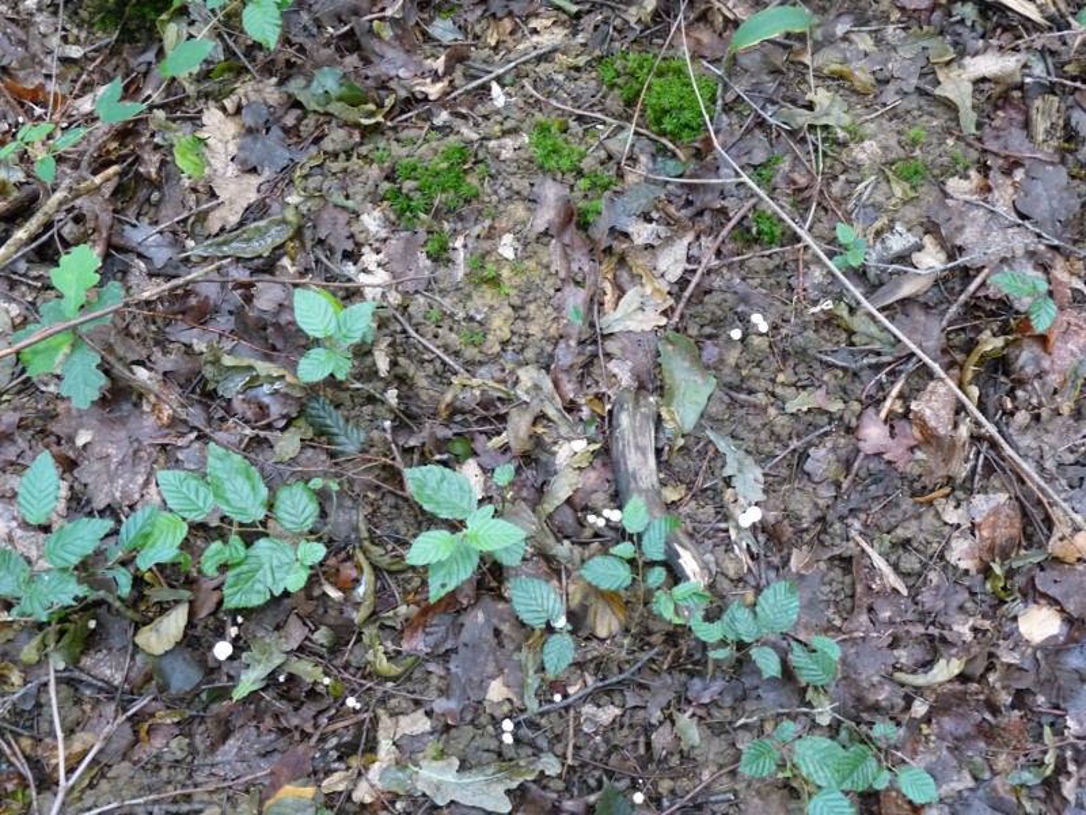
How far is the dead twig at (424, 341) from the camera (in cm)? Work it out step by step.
Endpoints: (387, 307), (466, 375)
Real size ≈ 8.8 cm
Apparent size = √((466 − 387)² + (375 − 307)²) = 104 px
Focal length ≈ 1500 px
Distance = focal length × real size / apparent size = 1500 × 8.8 / 104 = 126.9 cm
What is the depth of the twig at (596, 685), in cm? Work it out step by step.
Endpoints: (513, 721), (661, 647)
Real size ≈ 12.6 cm
Apparent size = √((661 − 513)² + (721 − 647)²) = 165 px
Distance = focal length × real size / apparent size = 1500 × 12.6 / 165 = 114.5 cm
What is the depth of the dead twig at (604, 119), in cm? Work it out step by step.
Endpoints: (524, 87), (683, 152)
Real size ≈ 16.8 cm
Apparent size = √((683 − 524)² + (152 − 87)²) = 172 px
Distance = focal length × real size / apparent size = 1500 × 16.8 / 172 = 146.5 cm
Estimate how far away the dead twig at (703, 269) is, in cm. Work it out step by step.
Endpoints: (753, 199), (671, 327)
Real size ≈ 13.1 cm
Apparent size = √((753 − 671)² + (327 − 199)²) = 152 px
Distance = focal length × real size / apparent size = 1500 × 13.1 / 152 = 129.3 cm
